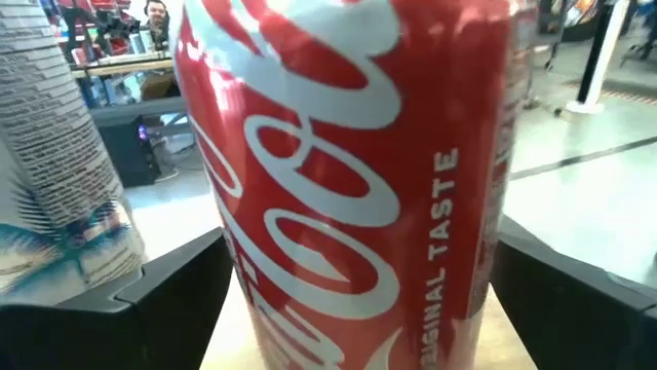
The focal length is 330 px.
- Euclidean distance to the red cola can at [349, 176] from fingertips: 5.9 cm
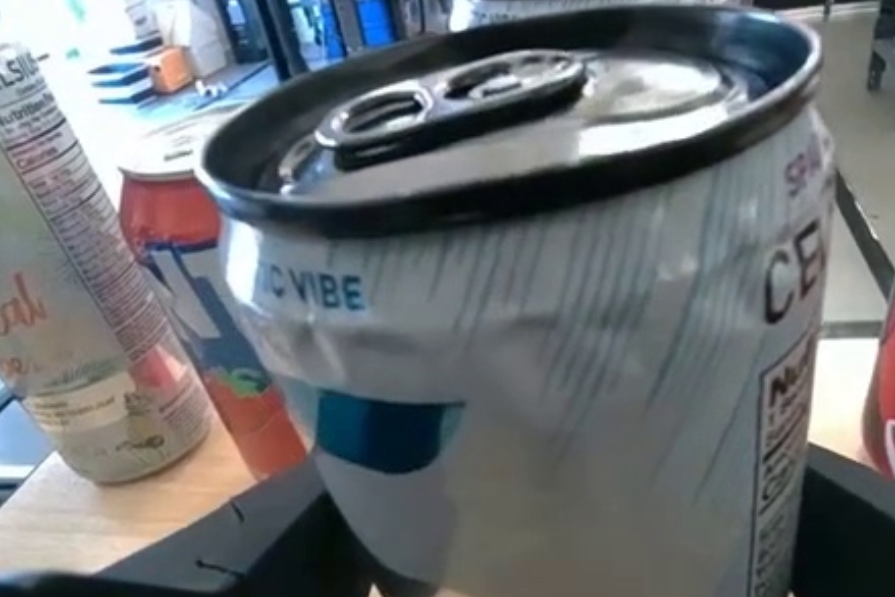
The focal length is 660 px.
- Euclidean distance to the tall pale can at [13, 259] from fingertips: 18.3 cm
